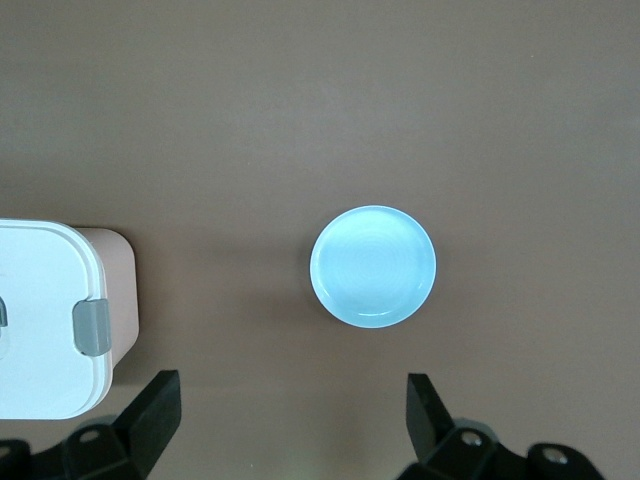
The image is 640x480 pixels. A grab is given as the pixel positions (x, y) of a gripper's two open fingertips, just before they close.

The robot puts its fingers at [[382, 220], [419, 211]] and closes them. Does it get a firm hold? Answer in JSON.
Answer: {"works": false, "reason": "slips"}

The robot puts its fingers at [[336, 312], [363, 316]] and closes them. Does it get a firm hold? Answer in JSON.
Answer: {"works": false, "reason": "too_narrow"}

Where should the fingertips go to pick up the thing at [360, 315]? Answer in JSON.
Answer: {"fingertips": [[344, 326], [355, 301]]}

